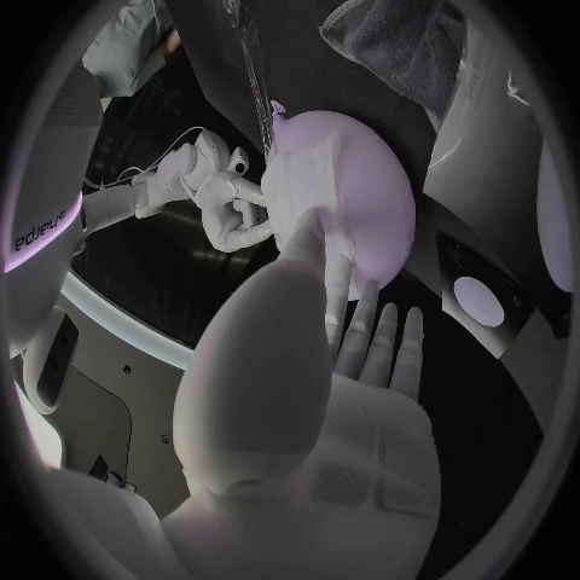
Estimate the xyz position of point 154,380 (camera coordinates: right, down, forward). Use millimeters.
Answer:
(-1285, 655, 1141)

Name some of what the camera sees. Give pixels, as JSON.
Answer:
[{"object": "mask", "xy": [300, 181]}, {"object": "balloon", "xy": [367, 206]}]

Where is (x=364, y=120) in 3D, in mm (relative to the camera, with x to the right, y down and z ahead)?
(73, -140, 125)

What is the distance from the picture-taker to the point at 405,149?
0.372 ft

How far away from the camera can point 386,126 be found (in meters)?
0.111

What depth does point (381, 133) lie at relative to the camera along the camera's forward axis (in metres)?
0.123

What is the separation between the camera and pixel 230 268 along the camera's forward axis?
1.372 metres

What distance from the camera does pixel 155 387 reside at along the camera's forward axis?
3.656ft

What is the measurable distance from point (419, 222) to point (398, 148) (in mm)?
90

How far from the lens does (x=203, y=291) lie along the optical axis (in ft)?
4.559

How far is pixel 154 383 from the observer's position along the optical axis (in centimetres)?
112.2

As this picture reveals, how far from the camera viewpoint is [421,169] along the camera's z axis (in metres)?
0.114
